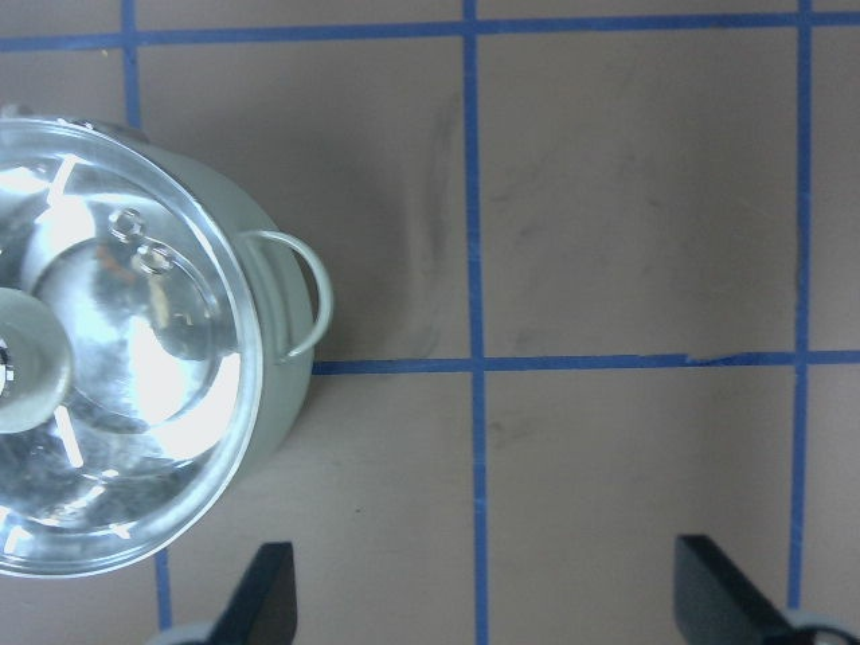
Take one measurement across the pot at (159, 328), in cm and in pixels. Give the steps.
Real span ≈ 21.1 cm
Edge pixels: (166, 152), (166, 544)
Span in pixels = 544 - 152 = 392 px
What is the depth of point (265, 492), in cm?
46.8
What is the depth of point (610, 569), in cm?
47.0
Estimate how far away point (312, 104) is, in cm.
44.2
